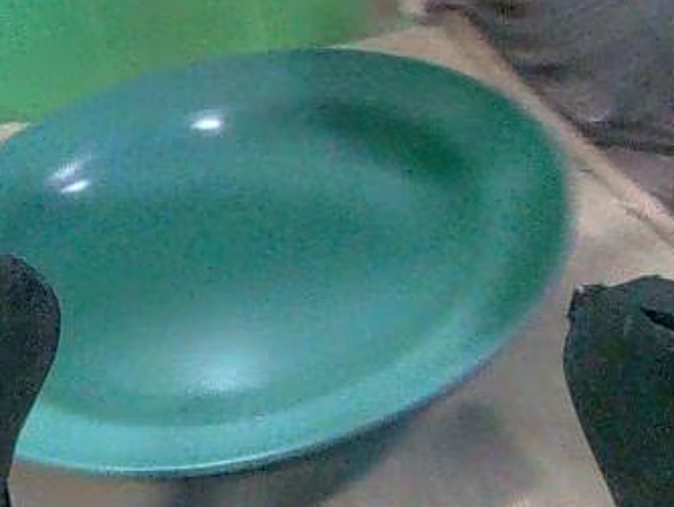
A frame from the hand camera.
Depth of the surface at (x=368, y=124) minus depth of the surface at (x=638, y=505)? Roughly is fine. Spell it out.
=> Two hundred twenty-nine millimetres
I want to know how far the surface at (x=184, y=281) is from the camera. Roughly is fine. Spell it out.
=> Two hundred seventy millimetres
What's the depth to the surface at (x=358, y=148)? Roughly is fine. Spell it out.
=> Three hundred thirteen millimetres
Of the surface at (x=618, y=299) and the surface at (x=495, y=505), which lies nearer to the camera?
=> The surface at (x=618, y=299)
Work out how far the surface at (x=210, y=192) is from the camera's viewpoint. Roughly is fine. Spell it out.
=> Three hundred five millimetres
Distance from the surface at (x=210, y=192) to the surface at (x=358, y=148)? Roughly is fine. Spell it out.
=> Fifty-eight millimetres
